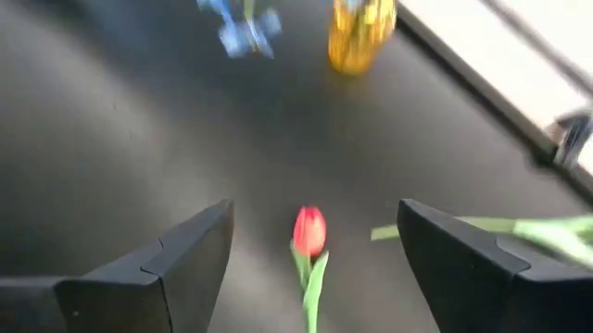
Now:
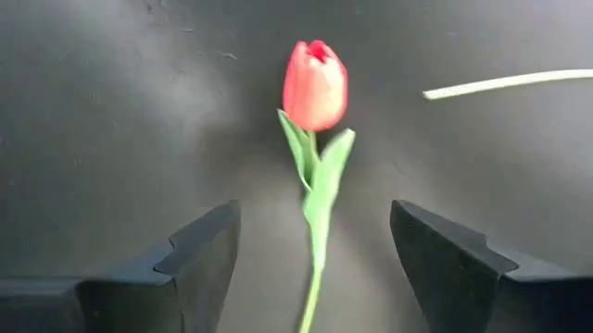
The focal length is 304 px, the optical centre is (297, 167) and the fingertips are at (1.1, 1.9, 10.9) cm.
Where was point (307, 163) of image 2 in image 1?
[305, 274]
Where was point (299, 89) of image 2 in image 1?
[301, 231]
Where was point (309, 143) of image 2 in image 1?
[307, 262]
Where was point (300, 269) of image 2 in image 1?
out of view
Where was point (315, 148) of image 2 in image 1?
[310, 264]
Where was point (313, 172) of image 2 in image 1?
[309, 279]
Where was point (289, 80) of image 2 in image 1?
[296, 227]
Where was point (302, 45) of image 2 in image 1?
[304, 210]
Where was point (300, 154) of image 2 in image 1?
[302, 269]
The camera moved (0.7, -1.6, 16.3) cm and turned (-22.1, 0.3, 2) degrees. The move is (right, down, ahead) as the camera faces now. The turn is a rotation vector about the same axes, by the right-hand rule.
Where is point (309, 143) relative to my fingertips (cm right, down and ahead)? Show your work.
In image 1: (307, 262)
Lens distortion: small
Corrected for the turn = (307, 262) rotated by (22.1, -0.3, -2) degrees = (306, 141)
Shift in x = 306 − 309 = -3 px, too small to triangulate
Depth ≈ 19.5 cm
Right of the camera = (x − centre x) × depth / focal length = (309 − 297) × 19.5 / 304 = 0.8 cm
Down from the camera = (y − centre y) × depth / focal length = (143 − 167) × 19.5 / 304 = -1.5 cm
From the fingertips = (right, down, depth) − fingertips = (0.8, -1.5, 19.5) − (1.1, 1.9, 10.9) = (-0.3, -3.4, 8.6) cm
Would the fingertips close on that exact spot? no
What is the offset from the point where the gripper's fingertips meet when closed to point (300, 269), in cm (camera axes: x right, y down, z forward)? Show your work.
In image 1: out of view, so can't triangulate
Depth ≈ 21.9 cm
Right of the camera = (x − centre x) × depth / focal length = (300 − 297) × 21.9 / 304 = 0.2 cm
Down from the camera = (y − centre y) × depth / focal length = (269 − 167) × 21.9 / 304 = 7.3 cm
From the fingertips = (right, down, depth) − fingertips = (0.2, 7.3, 21.9) − (1.1, 1.9, 10.9) = (-0.9, 5.4, 11.0) cm
Would the fingertips close on that exact spot? no
